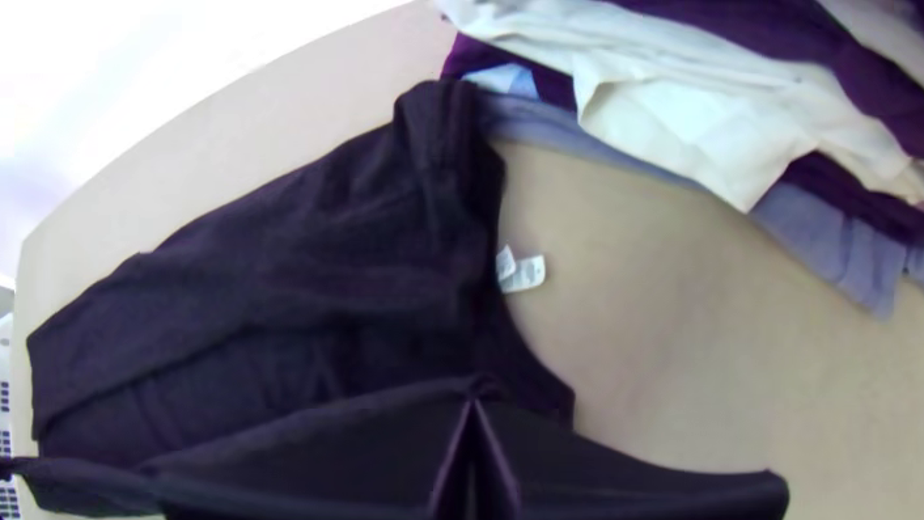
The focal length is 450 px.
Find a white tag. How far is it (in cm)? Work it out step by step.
Pixel: (522, 273)
Edge pixels: (497, 271), (544, 263)
Size in pixels = sqrt((544 - 497)^2 + (271 - 263)^2) = 48 px
Physical size: about 2.7 cm
Depth = focal length * physical size / size in pixels = 450 * 2.7 / 48 = 25.3 cm
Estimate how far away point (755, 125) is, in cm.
17.1
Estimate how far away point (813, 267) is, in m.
0.195
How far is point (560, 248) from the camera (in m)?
0.249
